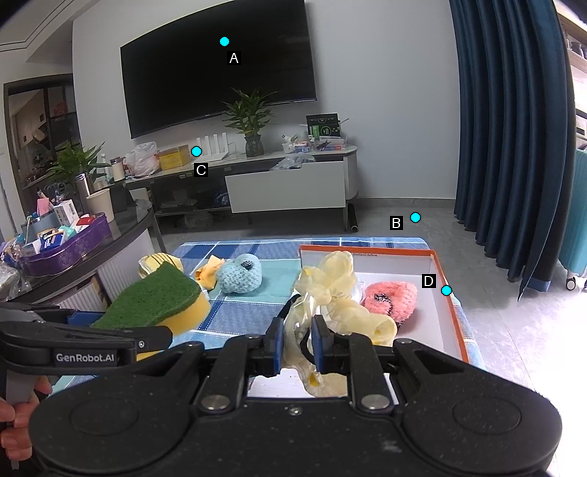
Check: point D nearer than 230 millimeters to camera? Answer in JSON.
{"estimate": false}

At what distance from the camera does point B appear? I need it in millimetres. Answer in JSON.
{"estimate_mm": 1493}

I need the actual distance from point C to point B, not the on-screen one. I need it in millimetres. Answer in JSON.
{"estimate_mm": 1429}

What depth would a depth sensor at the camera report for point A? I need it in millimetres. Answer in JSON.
{"estimate_mm": 1188}

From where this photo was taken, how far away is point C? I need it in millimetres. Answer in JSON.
{"estimate_mm": 1601}

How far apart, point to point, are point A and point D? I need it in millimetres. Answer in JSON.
{"estimate_mm": 1685}

